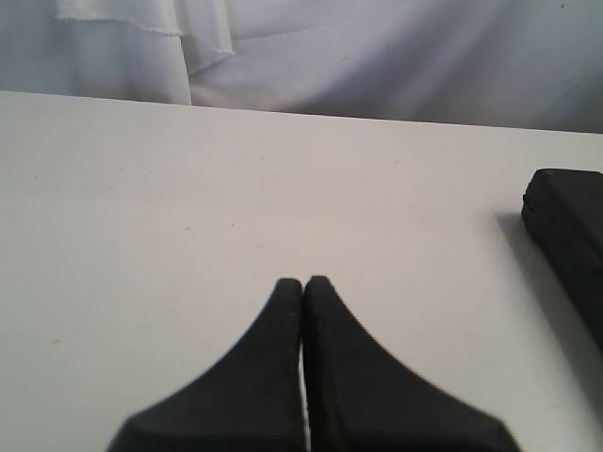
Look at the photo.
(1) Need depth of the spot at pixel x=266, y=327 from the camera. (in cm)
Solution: ~8.9 cm
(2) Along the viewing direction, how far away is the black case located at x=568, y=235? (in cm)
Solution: ~37.8 cm
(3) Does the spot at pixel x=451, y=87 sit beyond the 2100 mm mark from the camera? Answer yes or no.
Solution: no
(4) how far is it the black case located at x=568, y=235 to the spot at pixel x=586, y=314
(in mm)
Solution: ~64 mm
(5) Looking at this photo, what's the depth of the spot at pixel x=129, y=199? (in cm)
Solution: ~47.3 cm
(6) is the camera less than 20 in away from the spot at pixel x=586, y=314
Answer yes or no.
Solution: yes
